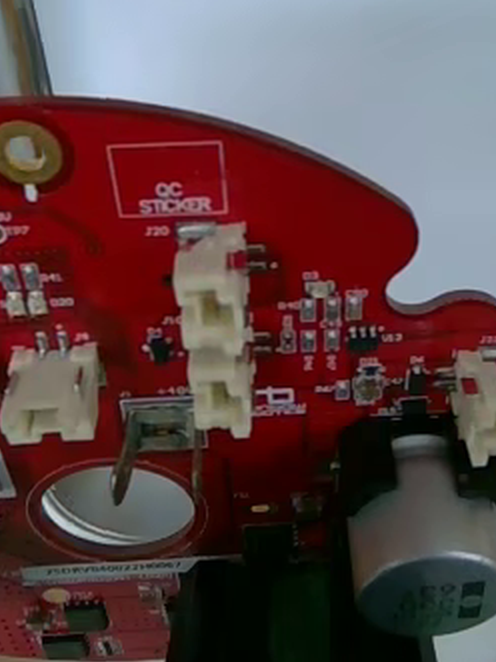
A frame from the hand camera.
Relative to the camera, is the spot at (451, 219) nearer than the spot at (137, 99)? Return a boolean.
false
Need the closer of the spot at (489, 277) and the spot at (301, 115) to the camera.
spot at (301, 115)
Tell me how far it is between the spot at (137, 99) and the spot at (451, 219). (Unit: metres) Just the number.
0.081
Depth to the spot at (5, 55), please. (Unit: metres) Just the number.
0.151
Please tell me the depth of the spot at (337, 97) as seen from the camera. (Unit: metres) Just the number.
0.168
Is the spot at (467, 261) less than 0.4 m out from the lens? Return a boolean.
true
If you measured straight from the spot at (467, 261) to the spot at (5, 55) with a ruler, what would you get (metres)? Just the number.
0.120
